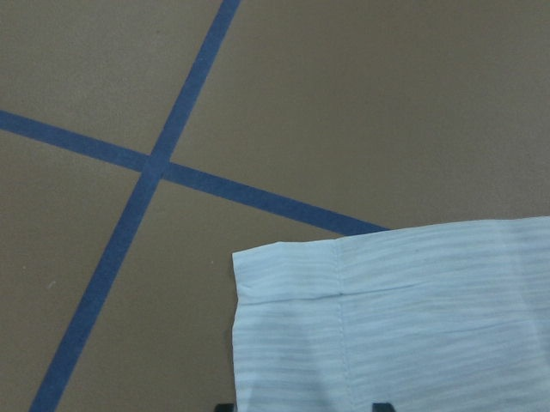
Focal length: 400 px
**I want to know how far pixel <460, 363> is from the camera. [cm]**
around 17.0 cm

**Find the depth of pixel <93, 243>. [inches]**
around 7.2 in

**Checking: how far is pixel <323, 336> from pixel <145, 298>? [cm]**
around 7.9 cm

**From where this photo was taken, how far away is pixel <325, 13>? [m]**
around 0.235 m

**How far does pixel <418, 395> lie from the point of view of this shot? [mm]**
around 164 mm

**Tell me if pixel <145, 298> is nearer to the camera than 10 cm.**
no

